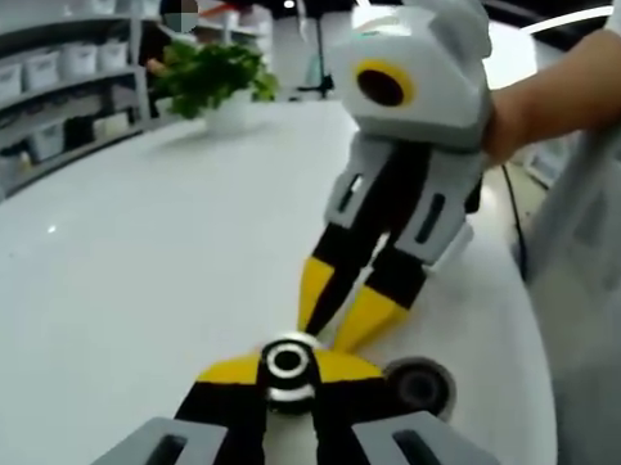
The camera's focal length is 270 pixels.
What distance is the spot at column 174, row 161 from the camera at?
~518 mm

What distance separates the spot at column 379, row 361 from the camera?
~140 mm

What's the z-distance of the spot at column 102, row 43 from the camera?
~1528 mm

What is the depth value of the spot at column 467, row 333?
~151 mm

Could you estimate how far the spot at column 70, row 90 is from the camera?
~1398 mm

the camera and the spot at column 185, row 204 more than 100 mm apart?
yep

From the camera, how far is the spot at column 332, row 339?
~155 mm

